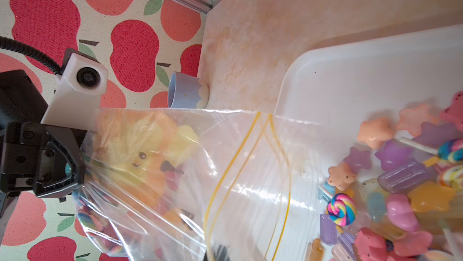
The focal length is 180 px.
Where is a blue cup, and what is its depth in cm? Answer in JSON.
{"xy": [188, 91], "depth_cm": 44.7}
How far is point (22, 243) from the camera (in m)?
0.577
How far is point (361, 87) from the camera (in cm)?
16.8
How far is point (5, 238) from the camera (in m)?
0.553
